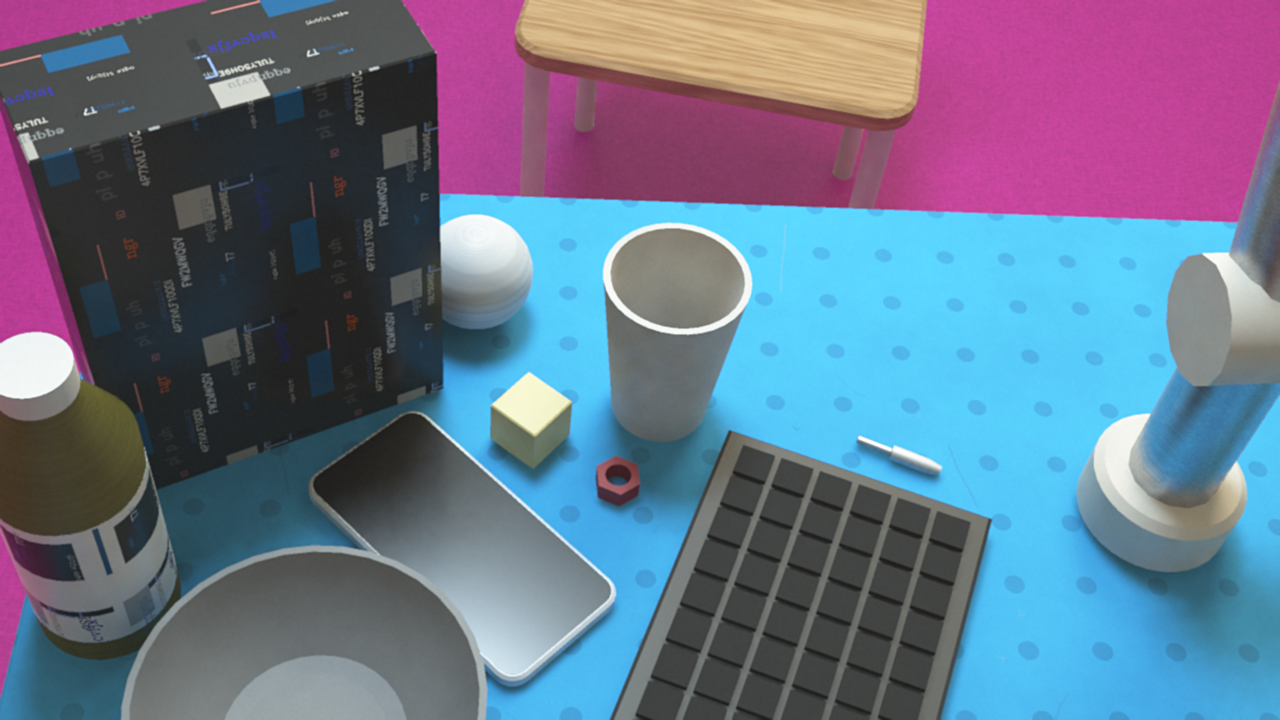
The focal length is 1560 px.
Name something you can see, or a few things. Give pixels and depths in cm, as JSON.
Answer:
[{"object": "nut", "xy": [621, 471], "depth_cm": 73.8}, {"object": "bottle", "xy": [79, 505], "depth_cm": 57.6}]

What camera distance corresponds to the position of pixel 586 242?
2.743 feet

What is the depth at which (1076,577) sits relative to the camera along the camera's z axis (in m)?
0.728

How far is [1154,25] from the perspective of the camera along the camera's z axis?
253.4cm

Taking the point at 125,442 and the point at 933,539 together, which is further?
the point at 933,539

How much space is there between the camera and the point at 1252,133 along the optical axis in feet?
7.825

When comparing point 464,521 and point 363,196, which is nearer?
point 363,196

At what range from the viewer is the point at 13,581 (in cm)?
172.7

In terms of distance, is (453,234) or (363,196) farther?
(453,234)

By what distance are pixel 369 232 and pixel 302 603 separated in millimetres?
160

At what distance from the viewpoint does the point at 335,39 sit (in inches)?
23.70

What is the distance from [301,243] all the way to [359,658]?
0.177 meters

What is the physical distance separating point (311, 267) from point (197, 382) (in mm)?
74

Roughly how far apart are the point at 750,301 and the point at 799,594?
0.614 feet

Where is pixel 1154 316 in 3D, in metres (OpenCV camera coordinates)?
(0.275, -0.023, 0.837)

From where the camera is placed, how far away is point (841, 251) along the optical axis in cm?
84.8

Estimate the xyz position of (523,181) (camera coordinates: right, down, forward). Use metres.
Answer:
(-0.136, -0.208, 1.825)

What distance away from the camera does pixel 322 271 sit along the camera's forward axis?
2.171 feet
